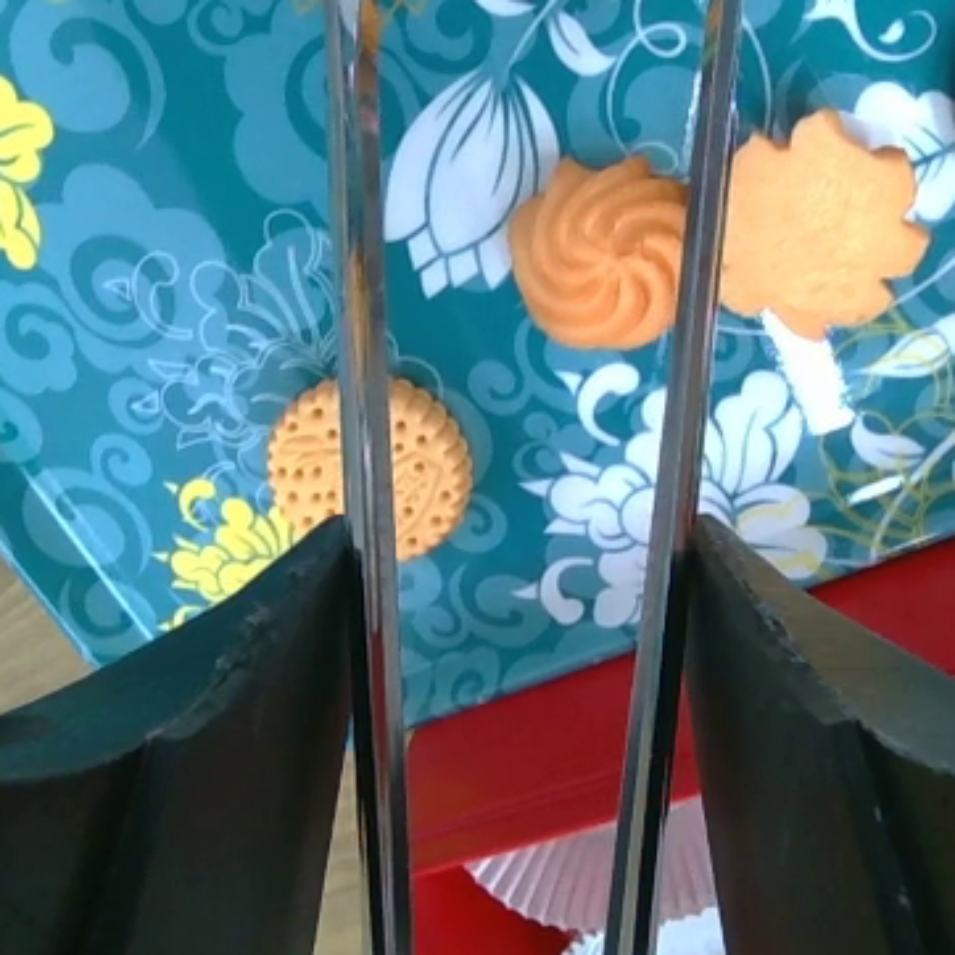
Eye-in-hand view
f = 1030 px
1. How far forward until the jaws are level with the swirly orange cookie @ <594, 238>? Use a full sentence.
To be level with the swirly orange cookie @ <594, 238>, the gripper must still advance 7.7 cm.
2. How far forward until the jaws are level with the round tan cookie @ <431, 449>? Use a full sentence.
To be level with the round tan cookie @ <431, 449>, the gripper must still advance 6.1 cm.
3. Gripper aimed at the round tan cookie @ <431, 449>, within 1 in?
nope
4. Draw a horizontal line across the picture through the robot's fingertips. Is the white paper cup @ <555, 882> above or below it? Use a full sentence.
In the picture, the white paper cup @ <555, 882> is below the robot's fingertips.
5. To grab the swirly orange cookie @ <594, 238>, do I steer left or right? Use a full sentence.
Compared with the jaws, the swirly orange cookie @ <594, 238> is off to the right.
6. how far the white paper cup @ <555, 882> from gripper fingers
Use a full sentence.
The white paper cup @ <555, 882> sits 15.9 cm from the gripper's fingertips.
